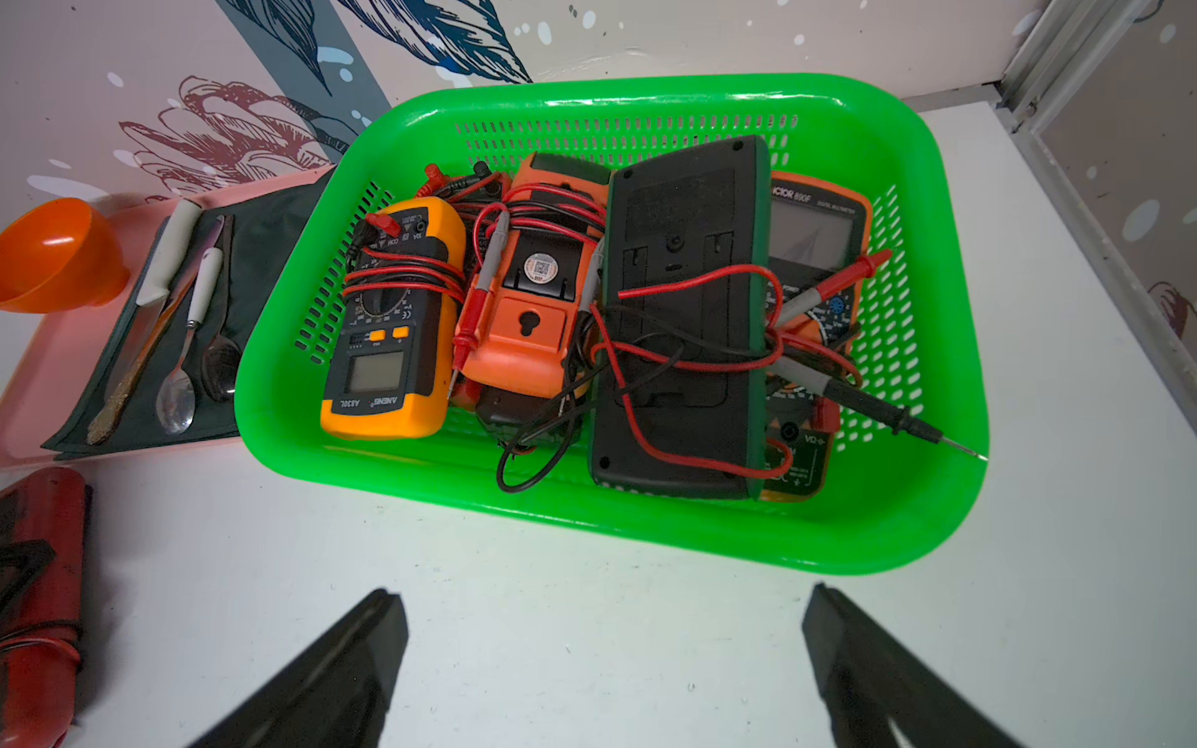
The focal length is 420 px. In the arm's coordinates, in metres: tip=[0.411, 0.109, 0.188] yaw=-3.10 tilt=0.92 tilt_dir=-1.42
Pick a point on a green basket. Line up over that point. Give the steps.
Green basket: pixel (646, 530)
Going straight down, the gripper lands at: (642, 597)
Error right in the picture ≈ 0.007 m
Error up in the picture ≈ 0.025 m
Picture right, in the arm's axes = (cos(yaw), sin(yaw)) = (cos(-3.10), sin(-3.10)) = (-0.999, -0.042)
Picture up, in the arm's axes = (-sin(yaw), cos(yaw)) = (0.042, -0.999)
Move = error right × picture right + error up × picture up = 0.007 × (-0.999, -0.042) + 0.025 × (0.042, -0.999) = (-0.006, -0.025) m
New position = tip + move = (0.411, 0.109) + (-0.006, -0.025) = (0.405, 0.084) m
Length of the move = √((-0.006)² + (-0.025)²) = 0.026 m
Lined up to begin with (within 0.02 m)? 0.026 ≥ 0.02, so no
